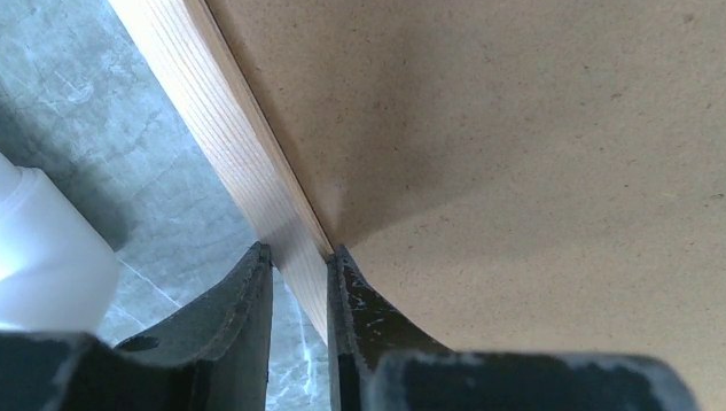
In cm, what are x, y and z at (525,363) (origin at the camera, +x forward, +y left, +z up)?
(3.4, -1.1, -1.1)

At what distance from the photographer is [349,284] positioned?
0.107 m

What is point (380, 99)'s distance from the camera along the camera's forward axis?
12.1 cm

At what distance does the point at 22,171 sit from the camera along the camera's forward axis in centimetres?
13.4

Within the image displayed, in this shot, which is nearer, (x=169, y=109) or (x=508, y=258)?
(x=169, y=109)

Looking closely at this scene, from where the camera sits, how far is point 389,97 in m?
0.121

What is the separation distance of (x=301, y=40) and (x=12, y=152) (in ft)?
0.320

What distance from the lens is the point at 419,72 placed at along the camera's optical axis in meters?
0.117

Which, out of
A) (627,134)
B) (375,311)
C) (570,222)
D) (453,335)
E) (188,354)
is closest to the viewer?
(188,354)

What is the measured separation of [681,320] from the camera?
0.183m

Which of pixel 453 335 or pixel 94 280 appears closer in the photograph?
pixel 94 280

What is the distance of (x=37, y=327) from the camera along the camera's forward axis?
122mm

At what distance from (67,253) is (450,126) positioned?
11.2cm

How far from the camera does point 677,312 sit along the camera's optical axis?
0.180 meters

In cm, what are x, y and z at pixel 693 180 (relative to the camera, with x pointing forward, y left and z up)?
(14.0, -8.9, 0.7)

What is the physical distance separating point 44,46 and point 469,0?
10.4cm

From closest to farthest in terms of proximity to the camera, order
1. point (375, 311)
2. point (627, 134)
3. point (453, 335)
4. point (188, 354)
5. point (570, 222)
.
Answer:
1. point (188, 354)
2. point (375, 311)
3. point (627, 134)
4. point (570, 222)
5. point (453, 335)

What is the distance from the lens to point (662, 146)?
0.433 ft

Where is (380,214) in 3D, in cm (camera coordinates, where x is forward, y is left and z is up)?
(14.6, -0.5, -0.2)

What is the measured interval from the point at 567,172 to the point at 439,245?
4.2 centimetres

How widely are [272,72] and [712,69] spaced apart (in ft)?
0.333

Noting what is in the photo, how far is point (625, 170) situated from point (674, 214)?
25 mm

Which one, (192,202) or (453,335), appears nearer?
(192,202)
